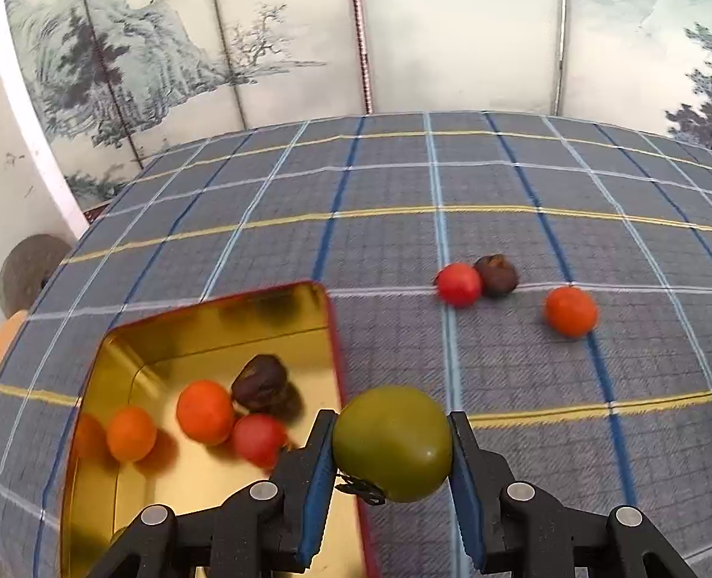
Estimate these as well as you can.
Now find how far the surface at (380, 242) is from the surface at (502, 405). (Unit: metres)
About 0.180 metres.
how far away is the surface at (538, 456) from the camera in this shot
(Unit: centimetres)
About 17.2 centimetres.
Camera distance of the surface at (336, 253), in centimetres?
About 32.1 centimetres.
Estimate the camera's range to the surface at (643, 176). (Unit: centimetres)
About 38.0 centimetres.
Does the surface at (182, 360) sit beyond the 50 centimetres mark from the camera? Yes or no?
No.
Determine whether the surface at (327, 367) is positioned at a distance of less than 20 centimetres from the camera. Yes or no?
No.
